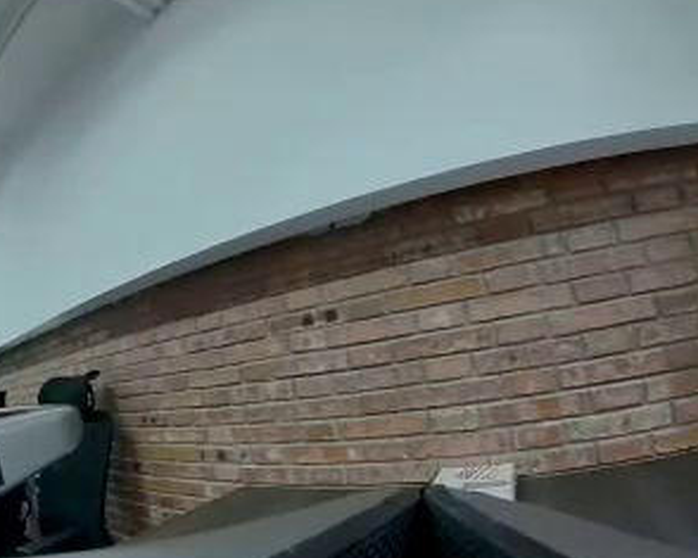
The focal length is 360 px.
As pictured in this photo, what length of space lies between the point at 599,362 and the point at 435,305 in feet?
1.262

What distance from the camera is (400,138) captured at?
0.766m

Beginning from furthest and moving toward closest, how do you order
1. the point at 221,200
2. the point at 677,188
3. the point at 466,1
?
1. the point at 221,200
2. the point at 466,1
3. the point at 677,188

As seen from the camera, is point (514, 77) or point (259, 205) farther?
point (259, 205)

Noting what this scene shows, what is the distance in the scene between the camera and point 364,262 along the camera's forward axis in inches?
35.74

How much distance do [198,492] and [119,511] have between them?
2.026 feet

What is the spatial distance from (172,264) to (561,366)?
1.084 meters

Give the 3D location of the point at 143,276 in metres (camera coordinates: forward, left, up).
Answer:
(1.131, 0.666, 0.015)

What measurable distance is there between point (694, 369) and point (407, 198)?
29.00 inches

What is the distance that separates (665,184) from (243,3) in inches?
57.65

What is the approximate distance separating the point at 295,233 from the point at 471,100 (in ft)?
1.759

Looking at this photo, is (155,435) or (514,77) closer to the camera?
(514,77)

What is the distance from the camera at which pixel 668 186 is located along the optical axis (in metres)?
0.590

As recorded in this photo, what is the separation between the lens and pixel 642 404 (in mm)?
550

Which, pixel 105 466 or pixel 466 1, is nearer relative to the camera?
pixel 466 1

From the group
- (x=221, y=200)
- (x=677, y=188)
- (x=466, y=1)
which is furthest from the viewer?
(x=221, y=200)

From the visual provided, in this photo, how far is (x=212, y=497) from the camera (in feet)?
3.404

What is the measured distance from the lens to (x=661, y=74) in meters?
0.520

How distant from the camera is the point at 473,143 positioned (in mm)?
685

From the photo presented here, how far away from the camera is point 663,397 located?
53.0cm

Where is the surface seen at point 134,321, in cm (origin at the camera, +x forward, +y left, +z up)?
(134.3, 84.1, -15.2)

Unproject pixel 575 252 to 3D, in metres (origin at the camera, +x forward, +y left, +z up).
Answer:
(0.672, -0.482, 0.065)

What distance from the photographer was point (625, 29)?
56.6 centimetres
